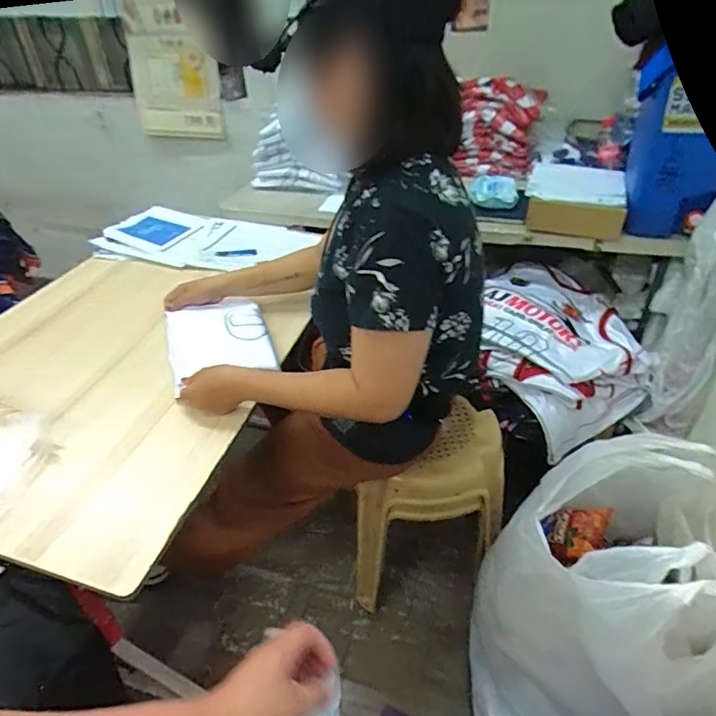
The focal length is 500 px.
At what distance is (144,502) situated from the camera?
69.9cm

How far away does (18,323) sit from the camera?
41.26 inches

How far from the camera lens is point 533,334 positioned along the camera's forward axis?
1.104m

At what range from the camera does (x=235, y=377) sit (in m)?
0.784

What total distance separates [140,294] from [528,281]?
91.3cm

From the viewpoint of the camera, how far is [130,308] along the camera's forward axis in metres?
1.044

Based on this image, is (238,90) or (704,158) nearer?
(704,158)

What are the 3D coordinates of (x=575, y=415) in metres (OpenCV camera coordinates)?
(0.483, 0.128, 1.108)

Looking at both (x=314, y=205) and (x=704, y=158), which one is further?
(x=314, y=205)

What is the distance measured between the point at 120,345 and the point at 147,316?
3.55 inches

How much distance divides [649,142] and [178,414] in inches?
41.88

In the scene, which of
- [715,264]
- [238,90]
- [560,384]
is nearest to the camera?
[715,264]

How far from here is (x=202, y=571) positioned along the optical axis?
4.296ft

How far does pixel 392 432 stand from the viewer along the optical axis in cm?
85.6

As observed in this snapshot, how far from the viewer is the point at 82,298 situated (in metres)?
1.066

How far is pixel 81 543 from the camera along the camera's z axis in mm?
650

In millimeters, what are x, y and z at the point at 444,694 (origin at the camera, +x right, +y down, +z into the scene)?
(178, 695, 1029)

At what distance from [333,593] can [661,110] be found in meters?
1.282

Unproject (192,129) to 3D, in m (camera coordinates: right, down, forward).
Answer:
(-0.625, -0.864, 1.889)

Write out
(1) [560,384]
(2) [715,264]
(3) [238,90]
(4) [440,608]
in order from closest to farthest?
(2) [715,264] < (1) [560,384] < (4) [440,608] < (3) [238,90]

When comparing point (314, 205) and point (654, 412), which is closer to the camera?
point (654, 412)

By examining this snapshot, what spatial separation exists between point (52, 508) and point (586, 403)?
3.367ft

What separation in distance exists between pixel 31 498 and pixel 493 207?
3.655ft
